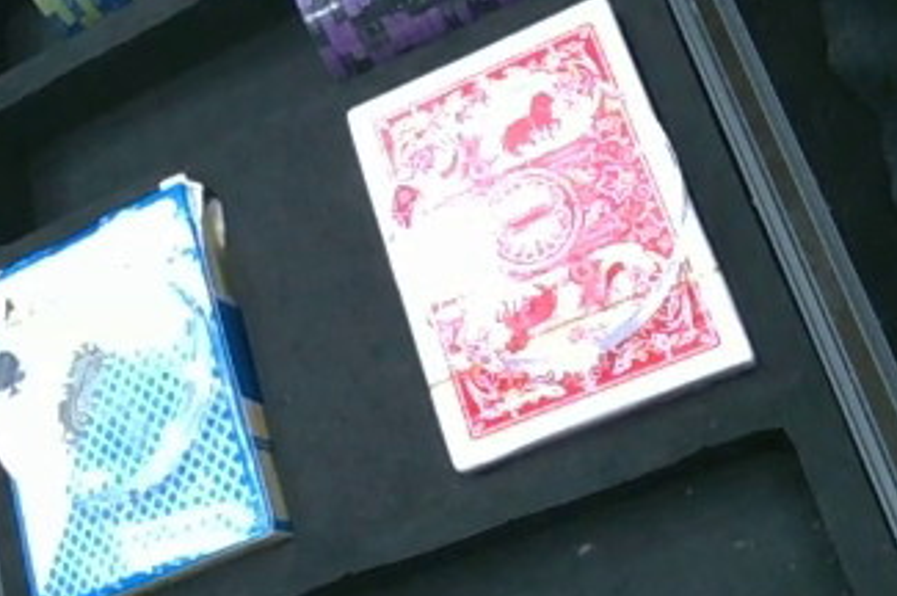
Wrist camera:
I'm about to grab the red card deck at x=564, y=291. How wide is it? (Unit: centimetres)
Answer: roughly 6.4 centimetres
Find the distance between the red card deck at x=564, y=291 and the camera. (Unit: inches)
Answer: Depth: 9.8 inches.
